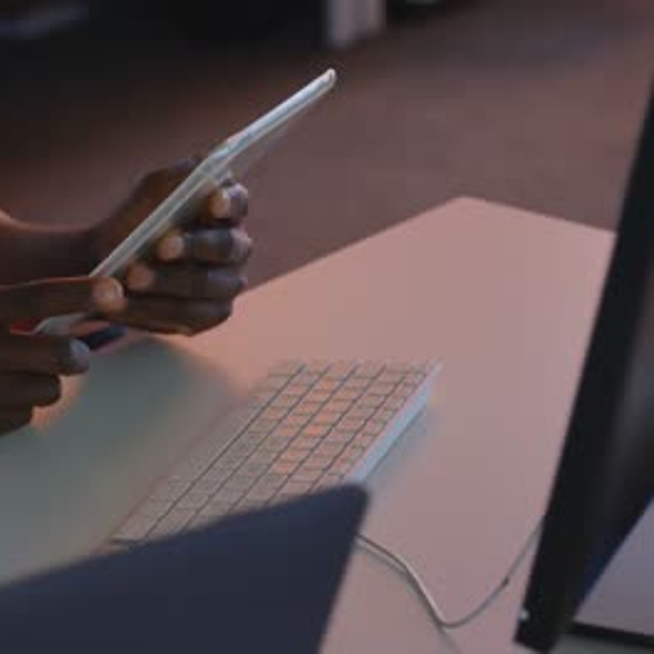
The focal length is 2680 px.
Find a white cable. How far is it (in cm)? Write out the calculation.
Position in the image: (424, 588)
Opposite edges: (357, 541), (506, 585)
Size in the image = √((506 − 357)² + (585 − 541)²) = 155 px
Real size ≈ 9.7 cm
Distance = focal length × real size ÷ size in the image = 2680 × 9.7 ÷ 155 = 167.7 cm
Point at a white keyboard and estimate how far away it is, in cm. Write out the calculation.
Position in the image: (288, 442)
Opposite edges: (112, 536), (437, 365)
Size in the image = √((437 − 112)² + (536 − 365)²) = 367 px
Real size ≈ 24.4 cm
Distance = focal length × real size ÷ size in the image = 2680 × 24.4 ÷ 367 = 178.2 cm
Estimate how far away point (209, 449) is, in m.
1.778
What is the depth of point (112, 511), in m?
1.738
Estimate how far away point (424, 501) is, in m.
1.736
